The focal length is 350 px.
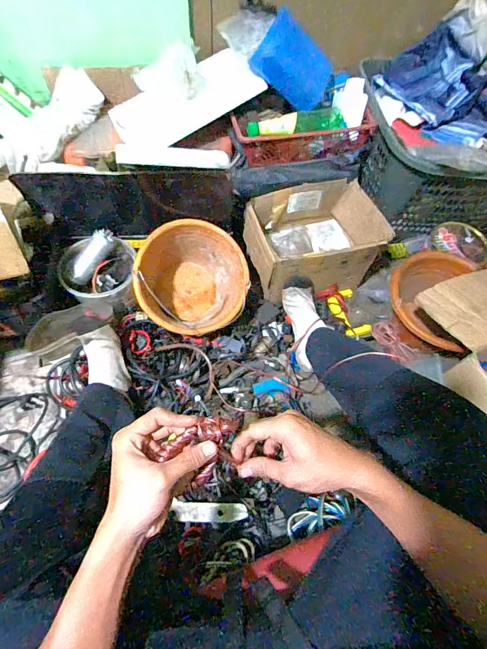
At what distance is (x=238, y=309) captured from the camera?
0.773 metres

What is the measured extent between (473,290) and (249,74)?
2.282ft

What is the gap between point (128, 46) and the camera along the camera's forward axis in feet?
2.607

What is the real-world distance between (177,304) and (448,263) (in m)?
0.686

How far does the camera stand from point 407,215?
899 mm

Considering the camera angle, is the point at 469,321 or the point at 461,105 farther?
the point at 461,105

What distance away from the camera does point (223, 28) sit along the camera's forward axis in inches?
28.57

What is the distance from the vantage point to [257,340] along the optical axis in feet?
2.847

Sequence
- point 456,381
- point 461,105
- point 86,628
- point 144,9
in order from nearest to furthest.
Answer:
point 86,628
point 456,381
point 144,9
point 461,105

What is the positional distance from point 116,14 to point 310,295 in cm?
75.4

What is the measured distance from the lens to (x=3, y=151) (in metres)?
0.753

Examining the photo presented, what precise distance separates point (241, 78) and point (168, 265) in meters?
0.457

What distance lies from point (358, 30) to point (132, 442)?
43.51 inches

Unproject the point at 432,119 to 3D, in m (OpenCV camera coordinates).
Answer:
(0.458, -0.497, 0.835)

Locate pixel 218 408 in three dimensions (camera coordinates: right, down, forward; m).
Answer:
(-0.052, 0.177, 0.721)

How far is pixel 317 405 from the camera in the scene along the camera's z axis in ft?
2.668

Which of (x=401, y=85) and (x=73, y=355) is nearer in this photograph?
(x=73, y=355)

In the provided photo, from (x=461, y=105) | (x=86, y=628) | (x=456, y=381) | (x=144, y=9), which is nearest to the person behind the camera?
(x=86, y=628)

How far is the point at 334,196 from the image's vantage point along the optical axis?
888 millimetres

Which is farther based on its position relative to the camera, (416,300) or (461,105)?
(461,105)

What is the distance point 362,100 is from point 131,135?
21.91 inches

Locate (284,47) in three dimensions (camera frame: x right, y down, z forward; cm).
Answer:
(8.8, -59.9, 74.7)

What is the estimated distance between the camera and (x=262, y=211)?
84.9 centimetres
